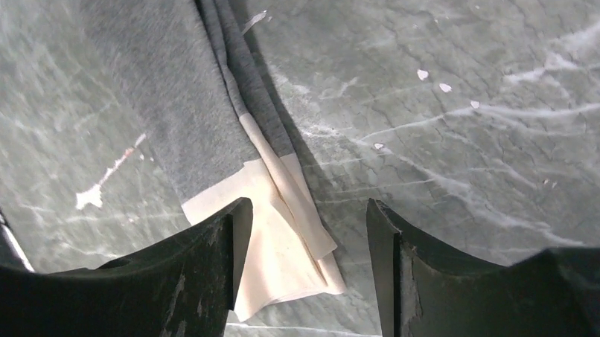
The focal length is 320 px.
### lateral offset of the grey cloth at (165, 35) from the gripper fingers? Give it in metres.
0.082 m left.

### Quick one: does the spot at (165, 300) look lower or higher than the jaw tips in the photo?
In the photo, the spot at (165, 300) appears lower than the jaw tips.

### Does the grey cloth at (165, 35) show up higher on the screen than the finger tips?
Yes.

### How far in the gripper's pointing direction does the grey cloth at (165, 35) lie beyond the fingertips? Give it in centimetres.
Looks like 8.9 cm.

